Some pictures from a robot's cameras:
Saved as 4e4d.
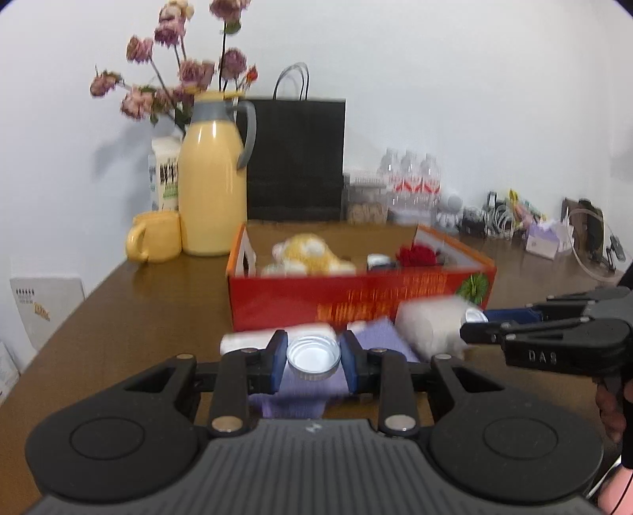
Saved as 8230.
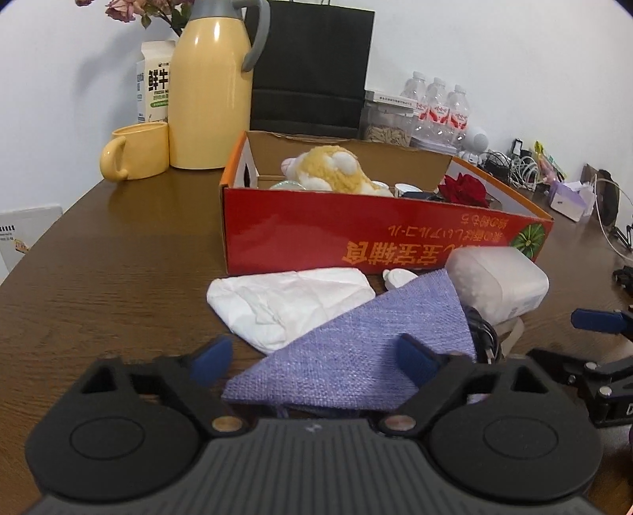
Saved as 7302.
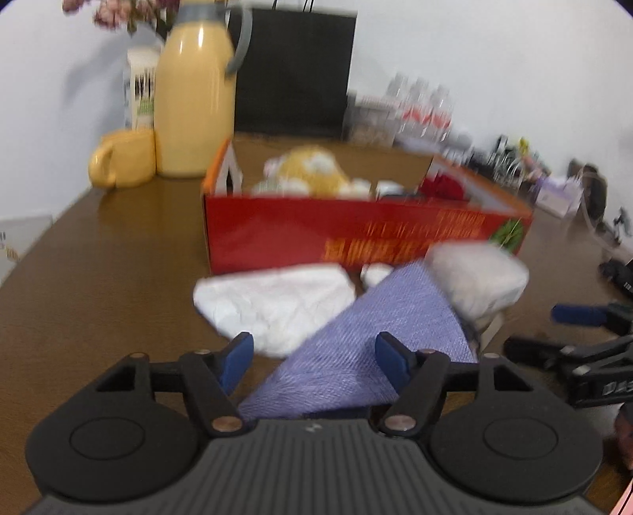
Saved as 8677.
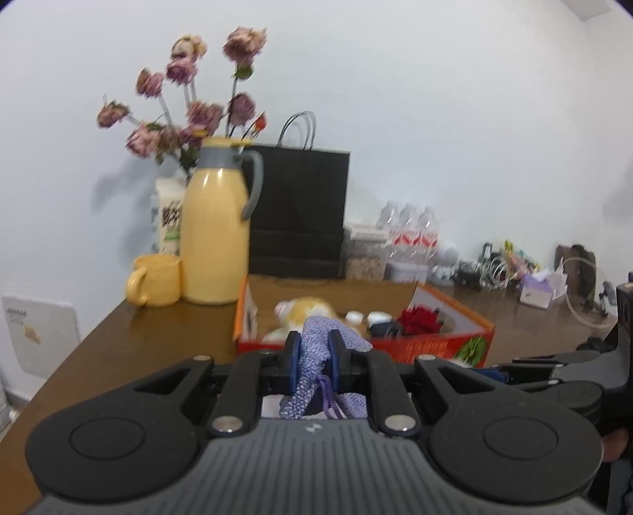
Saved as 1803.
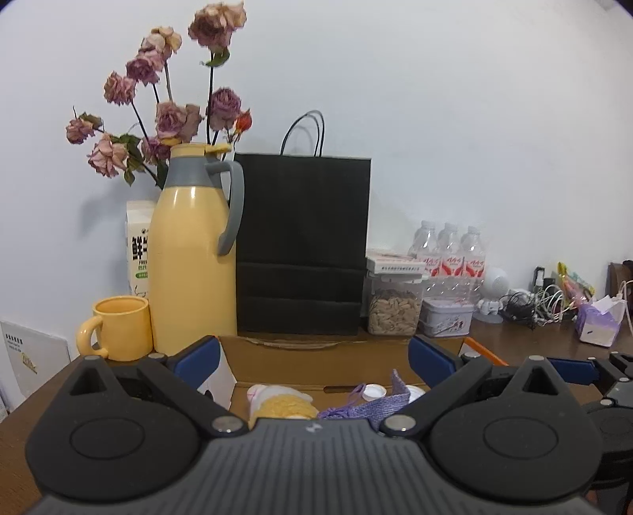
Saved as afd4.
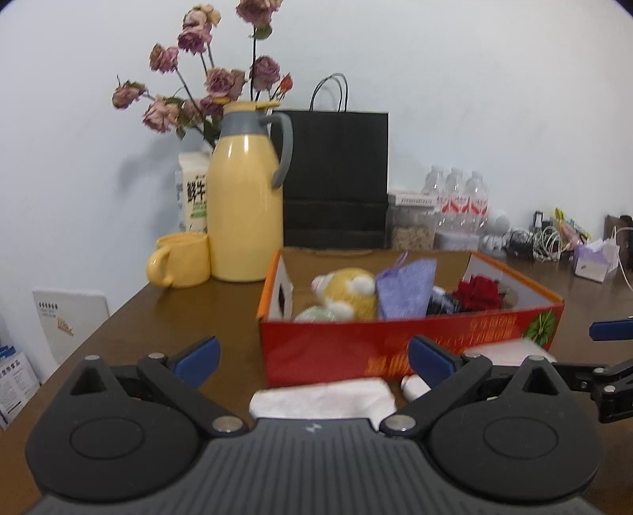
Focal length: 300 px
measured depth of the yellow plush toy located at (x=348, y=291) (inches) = 11.0
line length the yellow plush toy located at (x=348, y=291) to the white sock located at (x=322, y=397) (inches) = 4.1
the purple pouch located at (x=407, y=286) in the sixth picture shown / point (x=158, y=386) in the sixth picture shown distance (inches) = 9.4
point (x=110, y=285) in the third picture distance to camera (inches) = 7.9
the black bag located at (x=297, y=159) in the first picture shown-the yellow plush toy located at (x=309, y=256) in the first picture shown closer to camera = yellow plush toy
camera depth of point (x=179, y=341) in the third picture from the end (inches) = 15.1
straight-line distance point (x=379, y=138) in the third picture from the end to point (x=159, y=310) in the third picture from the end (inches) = 27.6
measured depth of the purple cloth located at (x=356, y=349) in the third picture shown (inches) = 5.8
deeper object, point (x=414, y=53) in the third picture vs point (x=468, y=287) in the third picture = point (x=414, y=53) in the third picture
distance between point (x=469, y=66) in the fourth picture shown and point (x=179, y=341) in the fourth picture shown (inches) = 44.7
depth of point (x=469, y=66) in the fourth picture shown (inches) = 29.4
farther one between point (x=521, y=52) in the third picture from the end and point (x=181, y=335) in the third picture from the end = point (x=521, y=52) in the third picture from the end
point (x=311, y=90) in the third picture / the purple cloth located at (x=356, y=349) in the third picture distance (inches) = 21.1
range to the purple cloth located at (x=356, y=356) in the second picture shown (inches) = 5.6
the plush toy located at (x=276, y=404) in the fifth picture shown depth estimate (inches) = 7.7
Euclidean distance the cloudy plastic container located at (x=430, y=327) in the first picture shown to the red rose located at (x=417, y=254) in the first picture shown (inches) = 5.2
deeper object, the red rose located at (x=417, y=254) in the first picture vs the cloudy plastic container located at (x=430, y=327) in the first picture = red rose
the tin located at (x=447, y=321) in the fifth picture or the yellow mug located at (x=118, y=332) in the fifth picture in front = yellow mug
